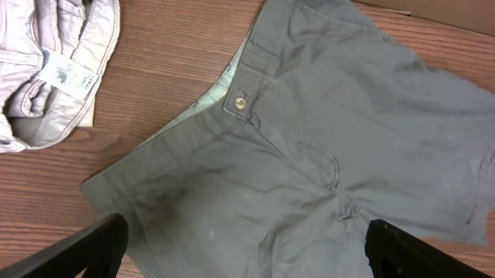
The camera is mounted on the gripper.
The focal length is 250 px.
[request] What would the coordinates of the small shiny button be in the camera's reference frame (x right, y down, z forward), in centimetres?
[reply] (-1.2, -5.4, 35.5)
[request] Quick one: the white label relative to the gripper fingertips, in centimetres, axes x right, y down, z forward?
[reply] (-21.3, -11.1, 19.2)
